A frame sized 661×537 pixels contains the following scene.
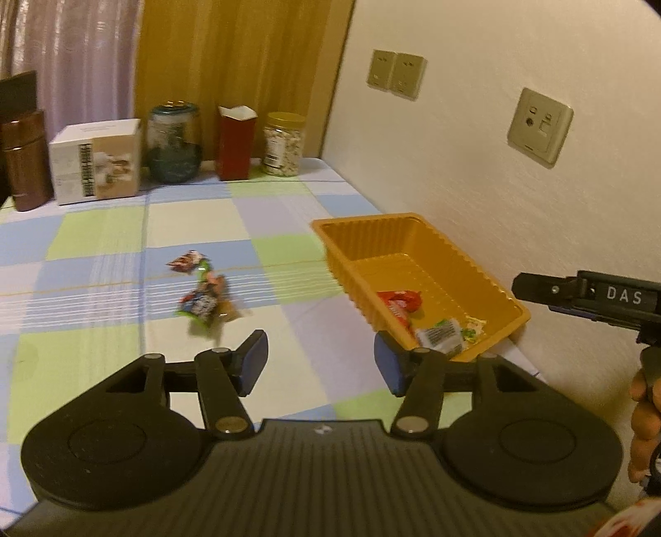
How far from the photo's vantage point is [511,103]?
336 millimetres

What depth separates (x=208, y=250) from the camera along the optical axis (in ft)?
1.431

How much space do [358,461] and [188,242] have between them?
0.452 metres

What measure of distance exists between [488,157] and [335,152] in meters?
0.456

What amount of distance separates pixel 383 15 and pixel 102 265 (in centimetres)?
72.9

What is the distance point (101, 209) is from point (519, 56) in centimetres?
74.0

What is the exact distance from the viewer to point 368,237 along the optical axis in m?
0.473

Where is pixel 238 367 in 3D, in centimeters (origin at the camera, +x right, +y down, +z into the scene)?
(-2.7, 3.5, 9.6)

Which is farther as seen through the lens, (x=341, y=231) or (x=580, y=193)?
(x=341, y=231)

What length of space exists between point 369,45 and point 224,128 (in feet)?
1.251

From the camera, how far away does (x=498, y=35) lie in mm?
313

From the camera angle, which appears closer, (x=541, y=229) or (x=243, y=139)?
(x=541, y=229)

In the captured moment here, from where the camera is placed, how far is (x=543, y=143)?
1.004ft

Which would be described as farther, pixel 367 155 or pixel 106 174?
pixel 367 155

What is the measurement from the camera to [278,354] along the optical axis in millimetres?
319

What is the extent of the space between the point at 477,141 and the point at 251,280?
39.3cm

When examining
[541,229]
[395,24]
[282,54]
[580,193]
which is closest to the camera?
[580,193]

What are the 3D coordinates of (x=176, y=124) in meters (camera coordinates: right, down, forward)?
(-0.284, -0.268, 0.513)

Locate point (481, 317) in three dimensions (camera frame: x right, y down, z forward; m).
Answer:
(0.230, 0.080, 0.401)

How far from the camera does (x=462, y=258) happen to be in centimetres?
43.3

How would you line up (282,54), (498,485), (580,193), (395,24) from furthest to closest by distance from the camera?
1. (282,54)
2. (395,24)
3. (580,193)
4. (498,485)

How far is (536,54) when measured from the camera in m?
0.274

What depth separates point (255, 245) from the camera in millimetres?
467
